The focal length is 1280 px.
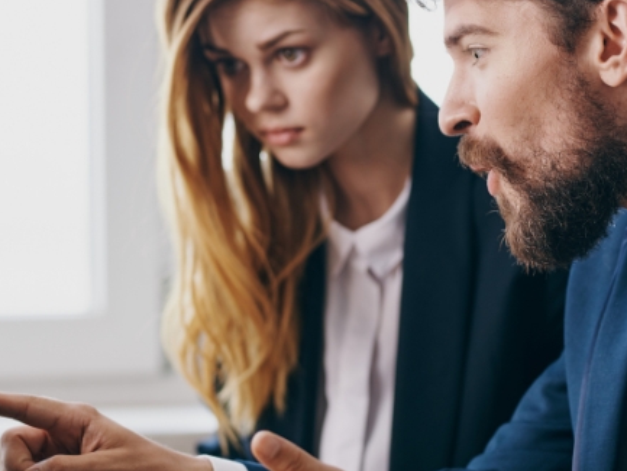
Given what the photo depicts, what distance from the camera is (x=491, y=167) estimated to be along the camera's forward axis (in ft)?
4.62

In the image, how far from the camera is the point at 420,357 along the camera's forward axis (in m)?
1.77

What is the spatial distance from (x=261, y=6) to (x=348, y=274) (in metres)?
0.42

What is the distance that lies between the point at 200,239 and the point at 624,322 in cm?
77

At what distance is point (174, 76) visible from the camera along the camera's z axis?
1.85 metres

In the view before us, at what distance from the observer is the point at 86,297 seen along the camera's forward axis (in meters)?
2.44

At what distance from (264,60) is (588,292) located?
60cm

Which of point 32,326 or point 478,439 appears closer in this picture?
point 478,439

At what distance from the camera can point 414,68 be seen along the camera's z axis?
8.03 ft

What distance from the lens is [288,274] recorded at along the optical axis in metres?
1.90

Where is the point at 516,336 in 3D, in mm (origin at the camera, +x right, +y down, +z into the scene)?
(274, 137, 1747)

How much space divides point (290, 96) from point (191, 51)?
172 mm

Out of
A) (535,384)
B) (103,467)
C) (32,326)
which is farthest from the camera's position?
(32,326)

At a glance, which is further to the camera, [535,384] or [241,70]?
[241,70]

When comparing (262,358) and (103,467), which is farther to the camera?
(262,358)

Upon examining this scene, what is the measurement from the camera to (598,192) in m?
1.33

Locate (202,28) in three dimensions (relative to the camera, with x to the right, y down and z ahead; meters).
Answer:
(-0.16, -0.30, 1.85)

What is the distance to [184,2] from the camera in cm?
183

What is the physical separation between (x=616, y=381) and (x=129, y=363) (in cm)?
128

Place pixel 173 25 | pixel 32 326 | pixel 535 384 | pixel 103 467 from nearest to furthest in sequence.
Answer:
1. pixel 103 467
2. pixel 535 384
3. pixel 173 25
4. pixel 32 326

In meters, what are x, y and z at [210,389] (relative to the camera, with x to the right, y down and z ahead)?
(-0.16, 0.23, 1.95)

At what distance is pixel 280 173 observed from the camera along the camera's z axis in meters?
1.96

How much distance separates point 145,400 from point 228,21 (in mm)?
889
